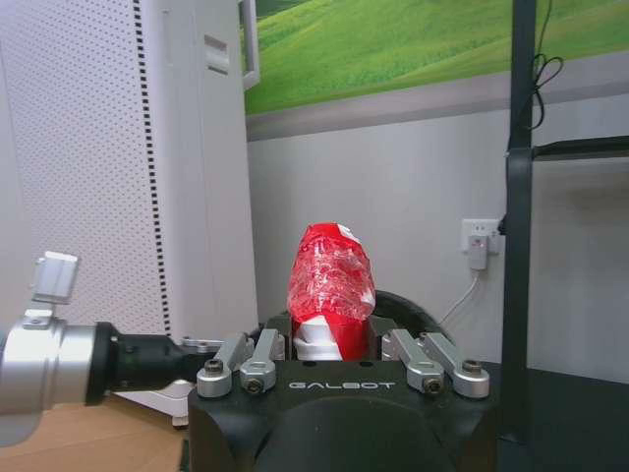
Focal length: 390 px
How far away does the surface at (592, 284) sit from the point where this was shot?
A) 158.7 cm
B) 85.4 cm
B) 85.4 cm
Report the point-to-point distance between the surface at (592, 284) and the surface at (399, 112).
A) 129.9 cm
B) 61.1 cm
B) 61.1 cm
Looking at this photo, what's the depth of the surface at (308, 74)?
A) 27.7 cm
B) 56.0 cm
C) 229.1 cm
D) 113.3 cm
D) 113.3 cm
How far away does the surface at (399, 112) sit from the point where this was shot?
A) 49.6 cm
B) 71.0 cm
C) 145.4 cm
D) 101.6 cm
D) 101.6 cm
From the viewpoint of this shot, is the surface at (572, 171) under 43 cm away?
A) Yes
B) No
B) No
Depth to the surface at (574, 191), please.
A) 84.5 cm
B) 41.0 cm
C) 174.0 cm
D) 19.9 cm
A) 84.5 cm
